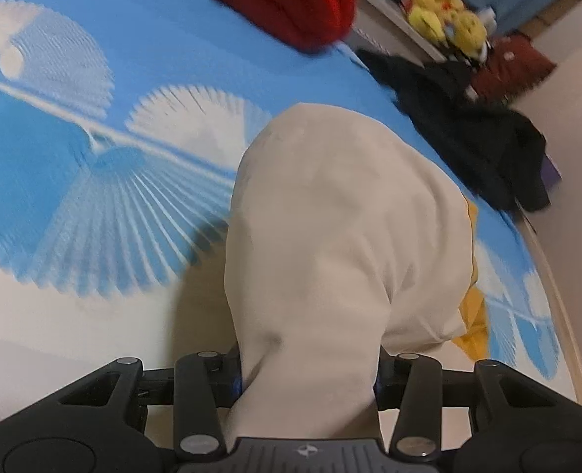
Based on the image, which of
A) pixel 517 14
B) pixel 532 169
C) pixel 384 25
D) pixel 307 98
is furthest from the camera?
pixel 517 14

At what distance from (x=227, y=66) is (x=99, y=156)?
0.288 metres

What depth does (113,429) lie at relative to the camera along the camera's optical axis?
60 millimetres

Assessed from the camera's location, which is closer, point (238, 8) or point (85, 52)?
point (85, 52)

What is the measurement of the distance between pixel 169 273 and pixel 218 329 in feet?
0.191

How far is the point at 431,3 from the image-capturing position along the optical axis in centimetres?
118.9

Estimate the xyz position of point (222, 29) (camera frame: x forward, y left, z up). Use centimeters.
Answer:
(56.0, 12.1, 35.7)

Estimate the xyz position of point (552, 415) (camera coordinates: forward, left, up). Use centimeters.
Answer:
(5.6, -5.4, -3.7)

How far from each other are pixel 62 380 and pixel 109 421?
6.64 inches

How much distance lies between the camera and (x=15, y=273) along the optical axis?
0.199 m

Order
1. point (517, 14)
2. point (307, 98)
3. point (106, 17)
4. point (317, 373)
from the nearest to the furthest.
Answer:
point (317, 373), point (106, 17), point (307, 98), point (517, 14)

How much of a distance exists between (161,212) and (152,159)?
0.203 feet

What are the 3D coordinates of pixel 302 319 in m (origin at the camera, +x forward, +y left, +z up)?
(0.113, -0.003, -0.026)

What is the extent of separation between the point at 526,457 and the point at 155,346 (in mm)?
237

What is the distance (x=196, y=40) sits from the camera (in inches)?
19.37

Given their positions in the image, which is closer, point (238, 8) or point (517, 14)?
point (238, 8)

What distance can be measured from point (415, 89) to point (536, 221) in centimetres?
88.9

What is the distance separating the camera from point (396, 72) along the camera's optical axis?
3.181 feet

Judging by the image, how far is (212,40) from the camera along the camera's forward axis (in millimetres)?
519

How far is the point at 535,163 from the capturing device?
915 mm

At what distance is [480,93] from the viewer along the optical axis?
1.355m

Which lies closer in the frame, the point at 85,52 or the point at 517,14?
the point at 85,52

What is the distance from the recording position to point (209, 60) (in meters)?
0.486
